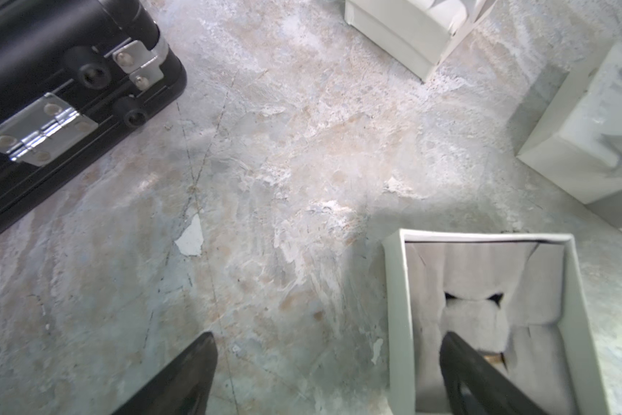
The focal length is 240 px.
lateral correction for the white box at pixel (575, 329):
right
